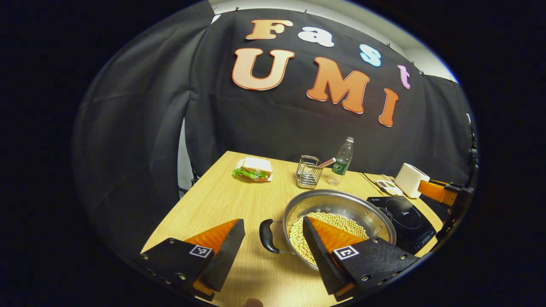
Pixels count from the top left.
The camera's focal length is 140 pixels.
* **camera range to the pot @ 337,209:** 32 centimeters
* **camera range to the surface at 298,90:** 64 centimeters
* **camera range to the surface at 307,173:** 49 centimeters
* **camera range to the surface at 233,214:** 29 centimeters
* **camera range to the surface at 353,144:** 75 centimeters
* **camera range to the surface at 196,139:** 68 centimeters
